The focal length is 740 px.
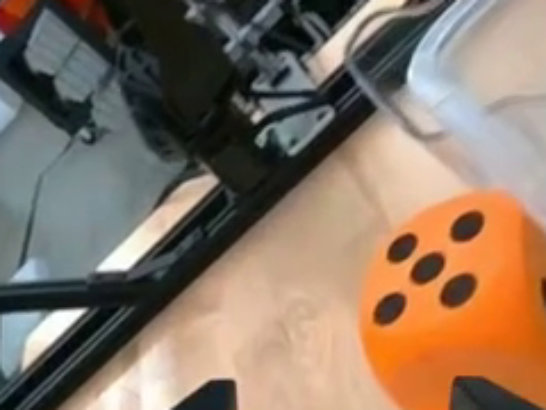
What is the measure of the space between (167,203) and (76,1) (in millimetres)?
1877

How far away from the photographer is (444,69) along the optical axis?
0.266 meters

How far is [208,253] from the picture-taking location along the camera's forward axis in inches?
24.76

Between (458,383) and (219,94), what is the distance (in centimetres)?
50.0

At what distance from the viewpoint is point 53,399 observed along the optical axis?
0.667 metres

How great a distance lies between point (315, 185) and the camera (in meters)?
0.594

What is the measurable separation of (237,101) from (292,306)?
7.53 inches

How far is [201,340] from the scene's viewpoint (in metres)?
0.564

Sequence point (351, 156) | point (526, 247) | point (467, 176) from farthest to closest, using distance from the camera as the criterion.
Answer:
point (351, 156)
point (467, 176)
point (526, 247)

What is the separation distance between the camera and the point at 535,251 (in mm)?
284

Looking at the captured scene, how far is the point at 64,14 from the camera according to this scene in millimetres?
2461

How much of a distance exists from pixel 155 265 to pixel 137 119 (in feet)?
0.430

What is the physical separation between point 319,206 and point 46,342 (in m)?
0.372

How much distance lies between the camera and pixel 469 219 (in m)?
0.305

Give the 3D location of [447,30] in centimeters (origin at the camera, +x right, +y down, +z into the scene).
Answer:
(6.3, -6.2, 27.3)

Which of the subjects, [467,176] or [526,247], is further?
[467,176]

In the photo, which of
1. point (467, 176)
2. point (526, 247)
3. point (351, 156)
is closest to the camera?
point (526, 247)

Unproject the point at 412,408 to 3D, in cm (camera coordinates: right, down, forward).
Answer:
(6.1, 9.0, 31.5)

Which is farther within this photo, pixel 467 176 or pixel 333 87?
pixel 333 87

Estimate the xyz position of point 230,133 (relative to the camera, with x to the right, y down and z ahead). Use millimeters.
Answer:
(-34, -56, 598)

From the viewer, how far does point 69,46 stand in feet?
8.479

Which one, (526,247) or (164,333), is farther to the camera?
(164,333)
